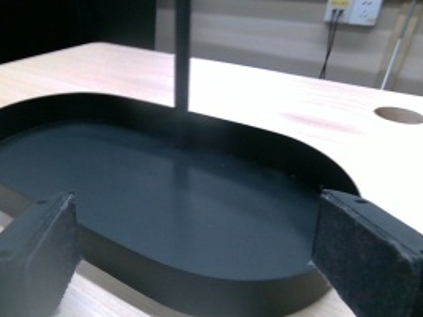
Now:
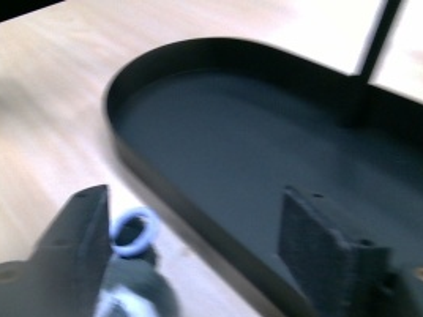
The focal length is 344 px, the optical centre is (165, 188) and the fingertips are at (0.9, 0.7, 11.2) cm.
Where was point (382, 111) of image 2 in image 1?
[203, 132]
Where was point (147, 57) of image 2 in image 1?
[4, 112]
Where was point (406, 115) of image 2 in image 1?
[219, 132]
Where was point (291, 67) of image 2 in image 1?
[130, 109]
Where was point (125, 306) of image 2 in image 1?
out of view
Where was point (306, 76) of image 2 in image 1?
[143, 115]
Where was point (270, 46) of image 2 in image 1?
[110, 95]
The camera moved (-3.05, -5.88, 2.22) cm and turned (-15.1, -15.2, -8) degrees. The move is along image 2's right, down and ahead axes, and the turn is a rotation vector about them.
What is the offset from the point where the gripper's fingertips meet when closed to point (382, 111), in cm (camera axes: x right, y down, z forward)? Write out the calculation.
Match in image 1: (203, 132)
Lens distortion: small
With the camera's turn undone = (203, 132) rotated by (15.1, 15.2, 8) degrees = (324, 38)
Disparity in y = 38 - 111 = -73 px
Pixels from centre = 38 - 188 = -150 px
Depth = (focal length · move down - pixels from centre · move ahead) / disparity = (344 · (-5.88) - (-150) · 2.22) / (-73) = (-2022.72 - (-333)) / (-73) = -1689.72 / (-73) = 23.1 cm
Right of the camera ≈ 14.7 cm
Down from the camera ≈ -5.3 cm
Offset = (right, down, depth) - fingertips = (14.7, -5.3, 23.1) - (0.9, 0.7, 11.2) = (13.8, -6.0, 11.9) cm
Between the fingers? no
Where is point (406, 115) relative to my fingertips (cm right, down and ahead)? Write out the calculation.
Match in image 1: (219, 132)
Lens distortion: small
With the camera's turn undone = (219, 132) rotated by (15.1, 15.2, 8) degrees = (345, 39)
Disparity in y = 39 - 115 = -76 px
Pixels from centre = 39 - 188 = -149 px
Depth = (focal length · move down - pixels from centre · move ahead) / disparity = (344 · (-5.88) - (-149) · 2.22) / (-76) = (-2022.72 - (-330.78)) / (-76) = -1691.94 / (-76) = 22.3 cm
Right of the camera ≈ 15.8 cm
Down from the camera ≈ -4.8 cm
Offset = (right, down, depth) - fingertips = (15.8, -4.8, 22.3) - (0.9, 0.7, 11.2) = (14.9, -5.5, 11.1) cm
Between the fingers? no
